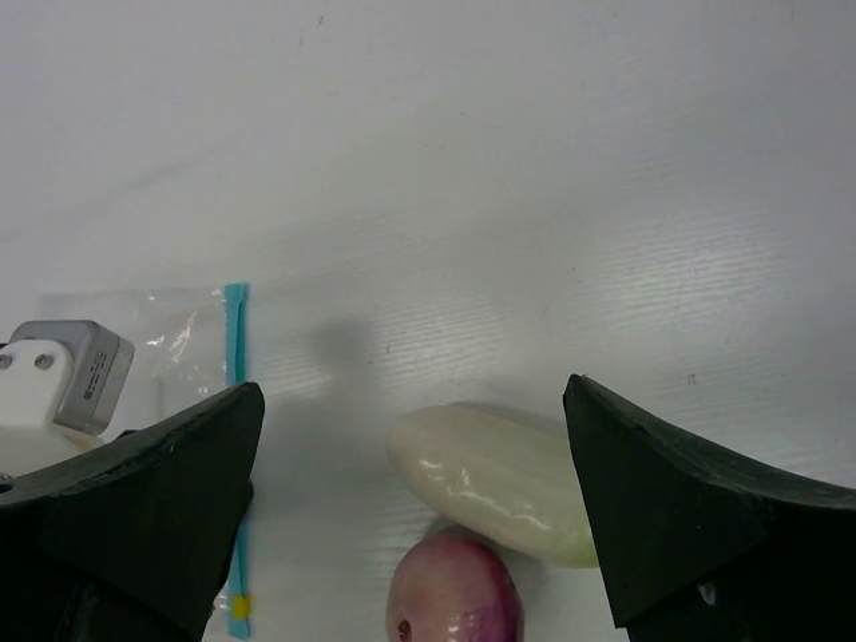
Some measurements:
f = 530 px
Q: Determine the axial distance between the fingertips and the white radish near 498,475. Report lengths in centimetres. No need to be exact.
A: 2 cm
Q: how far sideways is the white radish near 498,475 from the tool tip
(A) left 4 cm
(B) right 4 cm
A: (B) right 4 cm
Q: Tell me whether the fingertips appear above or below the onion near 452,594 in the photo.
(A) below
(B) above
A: (B) above
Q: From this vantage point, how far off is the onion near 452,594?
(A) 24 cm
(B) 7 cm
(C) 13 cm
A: (A) 24 cm
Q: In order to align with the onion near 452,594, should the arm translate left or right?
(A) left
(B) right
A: (B) right
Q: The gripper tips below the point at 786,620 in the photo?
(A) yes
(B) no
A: (B) no
